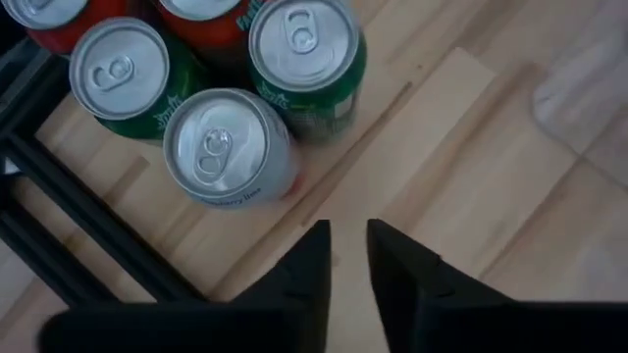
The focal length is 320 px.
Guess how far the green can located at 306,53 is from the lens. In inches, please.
Around 6.2 inches.
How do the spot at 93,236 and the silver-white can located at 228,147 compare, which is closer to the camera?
The silver-white can located at 228,147.
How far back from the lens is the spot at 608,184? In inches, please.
Around 10.1 inches.
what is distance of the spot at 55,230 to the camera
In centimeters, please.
Around 29.2 centimeters.
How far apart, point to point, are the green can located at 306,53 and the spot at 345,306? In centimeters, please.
Around 20.4 centimeters.
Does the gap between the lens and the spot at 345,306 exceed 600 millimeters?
No.
